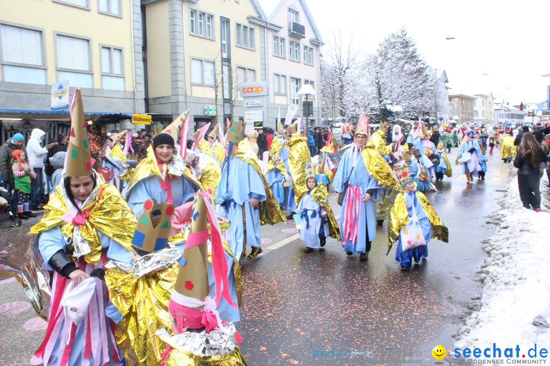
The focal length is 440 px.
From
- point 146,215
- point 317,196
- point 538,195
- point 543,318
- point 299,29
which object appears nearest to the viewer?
point 146,215

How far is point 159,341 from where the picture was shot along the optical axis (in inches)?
103

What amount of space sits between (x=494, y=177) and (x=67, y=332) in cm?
1639

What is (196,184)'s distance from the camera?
4.06m

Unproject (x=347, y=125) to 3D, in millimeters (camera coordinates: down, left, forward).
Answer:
(-2386, -2996, 18188)

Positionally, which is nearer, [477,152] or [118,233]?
[118,233]

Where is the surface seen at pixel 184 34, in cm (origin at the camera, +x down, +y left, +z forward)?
(-828, 505, 2448)

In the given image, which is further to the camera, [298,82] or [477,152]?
[298,82]

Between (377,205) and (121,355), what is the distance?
5.04 meters

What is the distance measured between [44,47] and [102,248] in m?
17.2

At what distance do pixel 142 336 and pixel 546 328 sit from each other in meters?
3.08

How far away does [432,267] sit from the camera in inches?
234

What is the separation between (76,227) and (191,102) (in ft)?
75.0

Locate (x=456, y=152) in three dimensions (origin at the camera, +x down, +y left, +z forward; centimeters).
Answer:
(-215, -1282, 3120)

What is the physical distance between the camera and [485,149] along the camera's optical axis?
76.5 feet

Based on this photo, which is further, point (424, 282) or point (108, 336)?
point (424, 282)

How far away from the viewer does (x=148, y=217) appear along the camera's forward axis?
2729 millimetres

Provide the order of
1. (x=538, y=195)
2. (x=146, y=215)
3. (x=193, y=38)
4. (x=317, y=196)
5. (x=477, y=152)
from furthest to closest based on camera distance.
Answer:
(x=193, y=38)
(x=477, y=152)
(x=538, y=195)
(x=317, y=196)
(x=146, y=215)

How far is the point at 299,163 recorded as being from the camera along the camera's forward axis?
8.05 meters

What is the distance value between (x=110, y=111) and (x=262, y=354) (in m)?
18.5

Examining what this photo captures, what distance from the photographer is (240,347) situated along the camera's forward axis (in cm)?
389

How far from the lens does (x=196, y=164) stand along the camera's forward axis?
22.2ft

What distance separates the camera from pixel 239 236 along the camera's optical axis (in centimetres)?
610
